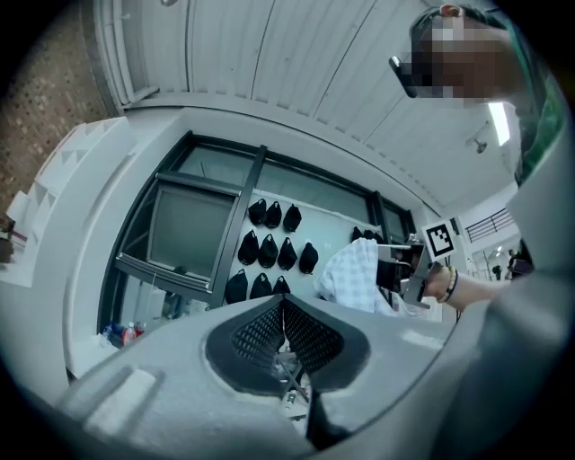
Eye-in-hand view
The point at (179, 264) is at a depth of 99.6 cm.
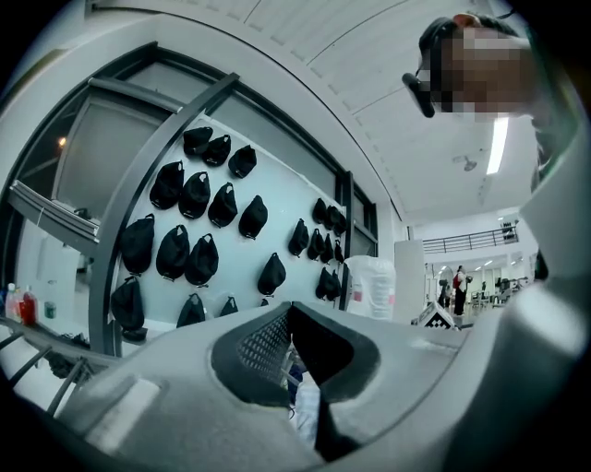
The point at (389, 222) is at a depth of 199.0 cm.
